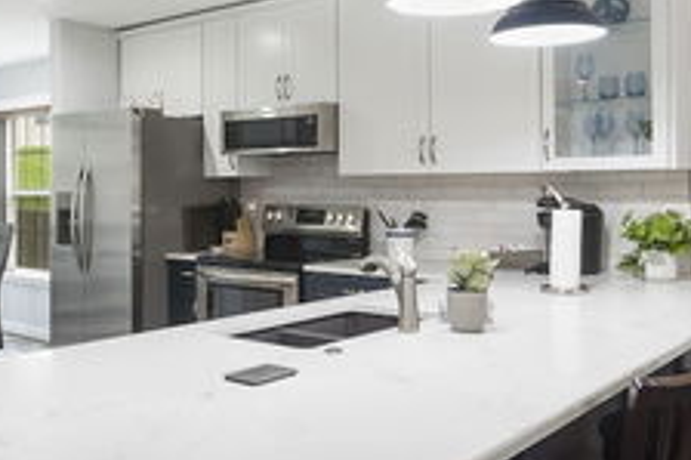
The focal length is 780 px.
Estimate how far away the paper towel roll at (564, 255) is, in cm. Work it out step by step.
Edge pixels: (566, 206), (565, 292)
Physical size ≈ 33.0 cm
Size in the image = √((566 − 565)² + (292 − 206)²) = 86 px
Depth = focal length × physical size ÷ size in the image = 780 × 33.0 ÷ 86 = 299.3 cm
